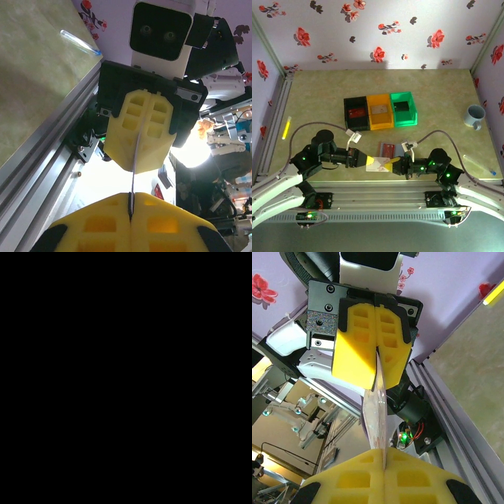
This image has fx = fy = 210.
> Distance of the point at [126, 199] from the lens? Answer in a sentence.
The estimated depth of the point at [126, 199] from the camera is 8.1 centimetres.
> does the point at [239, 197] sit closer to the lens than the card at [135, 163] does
Nope.
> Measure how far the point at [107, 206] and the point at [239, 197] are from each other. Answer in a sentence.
From the point at [107, 206] to the point at [239, 197] it is 480.2 centimetres.
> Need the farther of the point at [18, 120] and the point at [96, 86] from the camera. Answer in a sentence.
Comparing the point at [18, 120] with the point at [96, 86], the object at greater depth is the point at [96, 86].
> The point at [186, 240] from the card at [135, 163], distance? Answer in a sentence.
The 3D distance between the point at [186, 240] and the card at [135, 163] comes to 7.3 centimetres.
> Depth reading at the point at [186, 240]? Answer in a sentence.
The point at [186, 240] is at a depth of 5.7 centimetres.
